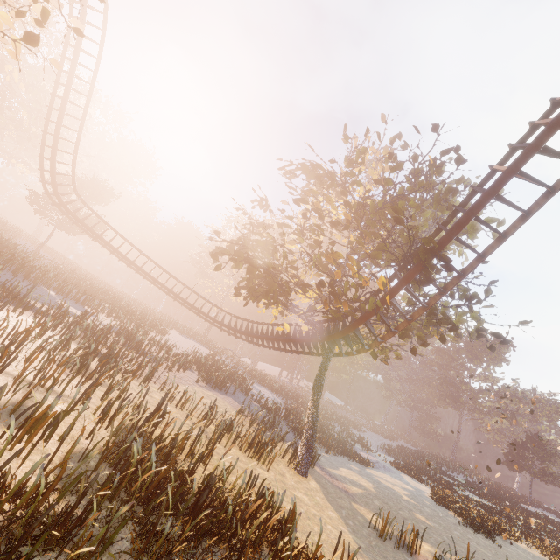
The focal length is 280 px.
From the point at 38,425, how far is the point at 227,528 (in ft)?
17.5

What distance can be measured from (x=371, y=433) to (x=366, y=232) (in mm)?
56161

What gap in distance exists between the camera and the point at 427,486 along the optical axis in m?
25.6

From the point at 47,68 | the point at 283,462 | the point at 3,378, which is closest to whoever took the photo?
the point at 3,378

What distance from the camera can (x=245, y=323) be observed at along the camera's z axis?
59.0 m

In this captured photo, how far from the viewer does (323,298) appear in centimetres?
2222

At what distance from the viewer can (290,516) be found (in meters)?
8.34

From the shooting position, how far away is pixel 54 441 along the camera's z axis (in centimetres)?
664

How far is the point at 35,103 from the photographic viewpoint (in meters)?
32.1

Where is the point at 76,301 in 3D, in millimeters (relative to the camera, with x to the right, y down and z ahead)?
(-15405, 1623, 21203)

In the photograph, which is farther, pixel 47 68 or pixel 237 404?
pixel 47 68

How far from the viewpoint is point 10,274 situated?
55.8 feet

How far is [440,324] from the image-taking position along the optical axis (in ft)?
41.4

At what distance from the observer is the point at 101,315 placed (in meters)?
22.2

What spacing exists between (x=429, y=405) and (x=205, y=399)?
261 ft

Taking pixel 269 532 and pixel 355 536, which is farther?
pixel 355 536

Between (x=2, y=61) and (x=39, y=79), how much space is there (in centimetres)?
733

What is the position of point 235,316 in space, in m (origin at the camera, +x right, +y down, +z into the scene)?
(-4.63, 3.81, 29.34)

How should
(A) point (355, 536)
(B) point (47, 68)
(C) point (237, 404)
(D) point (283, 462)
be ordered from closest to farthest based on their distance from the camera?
(A) point (355, 536)
(D) point (283, 462)
(C) point (237, 404)
(B) point (47, 68)

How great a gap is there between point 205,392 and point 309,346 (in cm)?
738

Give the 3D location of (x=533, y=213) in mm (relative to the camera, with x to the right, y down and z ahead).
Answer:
(8439, -2230, 9328)

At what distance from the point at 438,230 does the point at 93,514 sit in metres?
13.6

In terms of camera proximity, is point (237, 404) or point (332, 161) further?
point (237, 404)
